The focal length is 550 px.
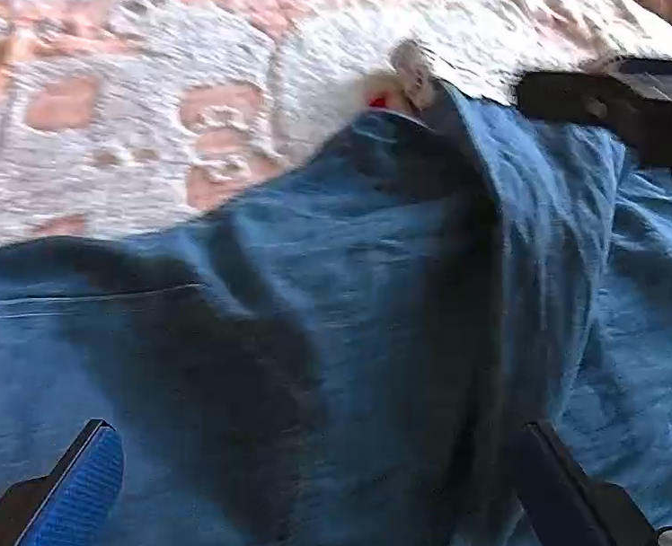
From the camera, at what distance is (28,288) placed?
0.17 metres

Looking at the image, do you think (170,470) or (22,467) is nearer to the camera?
(22,467)

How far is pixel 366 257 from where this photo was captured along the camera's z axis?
0.21 metres

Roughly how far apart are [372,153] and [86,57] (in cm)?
20.4

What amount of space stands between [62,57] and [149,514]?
0.29 metres

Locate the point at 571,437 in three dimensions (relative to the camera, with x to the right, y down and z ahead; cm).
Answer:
(9.2, 6.3, 19.4)

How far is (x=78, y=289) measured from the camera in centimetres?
18.4

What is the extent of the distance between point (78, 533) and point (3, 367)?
0.09 metres

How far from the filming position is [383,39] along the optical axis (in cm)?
36.9

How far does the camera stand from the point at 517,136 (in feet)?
0.82

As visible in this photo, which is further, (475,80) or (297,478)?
(475,80)

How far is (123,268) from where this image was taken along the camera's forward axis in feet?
0.61

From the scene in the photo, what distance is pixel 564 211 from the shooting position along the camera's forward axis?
22.3 cm

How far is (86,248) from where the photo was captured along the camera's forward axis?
18.2 centimetres

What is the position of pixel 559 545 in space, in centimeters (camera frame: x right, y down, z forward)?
(4.0, 4.7, 8.4)

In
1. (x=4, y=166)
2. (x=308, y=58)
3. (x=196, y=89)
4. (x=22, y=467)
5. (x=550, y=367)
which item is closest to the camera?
(x=22, y=467)

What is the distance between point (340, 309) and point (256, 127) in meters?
0.14

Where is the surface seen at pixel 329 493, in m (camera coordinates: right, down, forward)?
(-0.002, 0.071, 0.170)

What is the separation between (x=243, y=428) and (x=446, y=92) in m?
0.19

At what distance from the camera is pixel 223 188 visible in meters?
0.25

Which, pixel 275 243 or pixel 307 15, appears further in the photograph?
pixel 307 15

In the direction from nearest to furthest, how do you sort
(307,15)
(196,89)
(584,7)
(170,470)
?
1. (170,470)
2. (196,89)
3. (307,15)
4. (584,7)

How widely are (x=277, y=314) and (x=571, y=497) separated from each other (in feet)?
0.39
